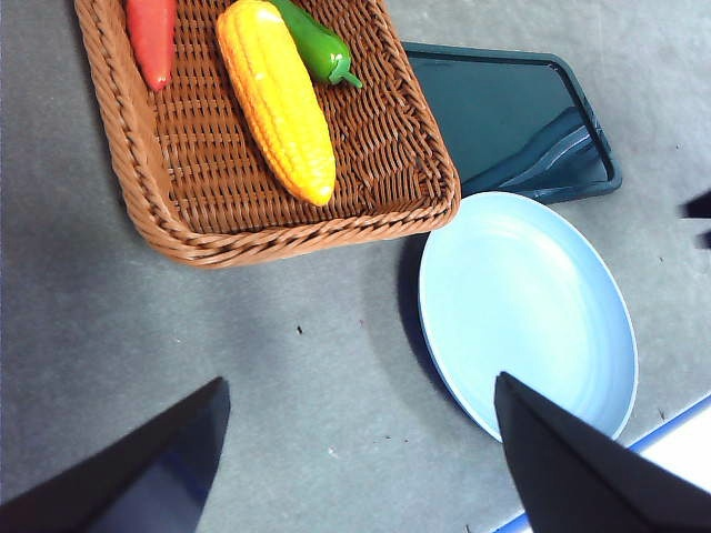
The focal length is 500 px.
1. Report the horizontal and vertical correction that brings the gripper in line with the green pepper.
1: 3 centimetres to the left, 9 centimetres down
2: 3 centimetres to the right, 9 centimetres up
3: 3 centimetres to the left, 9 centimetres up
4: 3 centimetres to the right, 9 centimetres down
3
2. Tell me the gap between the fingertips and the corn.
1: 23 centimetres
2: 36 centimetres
1
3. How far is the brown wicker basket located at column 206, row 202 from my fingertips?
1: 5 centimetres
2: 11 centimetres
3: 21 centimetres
3
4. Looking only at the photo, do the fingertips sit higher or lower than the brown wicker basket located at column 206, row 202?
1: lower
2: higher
1
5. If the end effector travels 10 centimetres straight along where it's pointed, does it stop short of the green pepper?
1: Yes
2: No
1
